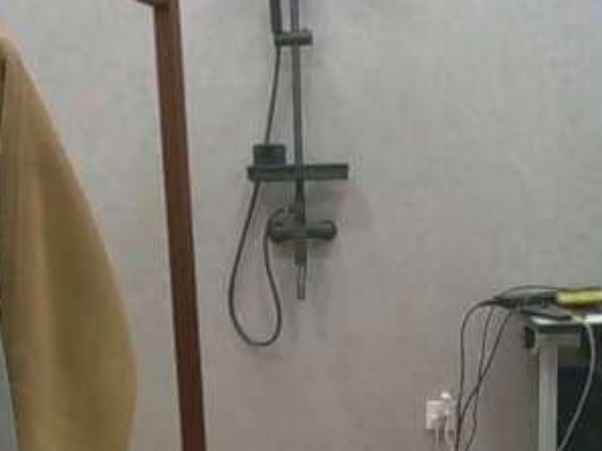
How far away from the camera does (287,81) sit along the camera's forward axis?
74.51 inches

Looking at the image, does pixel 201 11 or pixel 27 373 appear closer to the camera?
pixel 27 373

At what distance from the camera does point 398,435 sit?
1.88 metres

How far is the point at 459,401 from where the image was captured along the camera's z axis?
1859 mm

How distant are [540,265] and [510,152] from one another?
0.31 m

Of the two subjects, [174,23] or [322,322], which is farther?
[322,322]

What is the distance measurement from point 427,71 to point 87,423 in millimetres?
1398

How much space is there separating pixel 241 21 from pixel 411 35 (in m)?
0.44

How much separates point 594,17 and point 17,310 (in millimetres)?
1655

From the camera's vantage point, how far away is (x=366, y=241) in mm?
1883

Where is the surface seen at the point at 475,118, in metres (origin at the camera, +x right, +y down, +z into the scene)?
(0.452, -0.271, 1.866)

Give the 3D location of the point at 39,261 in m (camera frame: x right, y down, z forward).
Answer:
(-0.264, 0.038, 0.721)

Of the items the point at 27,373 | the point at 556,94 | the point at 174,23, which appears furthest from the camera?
the point at 556,94

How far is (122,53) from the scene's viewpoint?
6.304 ft

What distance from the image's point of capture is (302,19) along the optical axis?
1894 millimetres

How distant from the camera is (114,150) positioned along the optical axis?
192.2cm

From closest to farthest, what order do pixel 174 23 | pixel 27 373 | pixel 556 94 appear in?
pixel 27 373 → pixel 174 23 → pixel 556 94

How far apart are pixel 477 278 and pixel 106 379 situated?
4.281 ft

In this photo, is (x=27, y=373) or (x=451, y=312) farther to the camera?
(x=451, y=312)

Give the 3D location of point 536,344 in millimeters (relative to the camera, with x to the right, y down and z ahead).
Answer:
(573, 290, 1687)

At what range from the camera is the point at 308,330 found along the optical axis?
1892 millimetres

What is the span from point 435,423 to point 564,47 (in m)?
1.03

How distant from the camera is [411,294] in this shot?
1875 mm
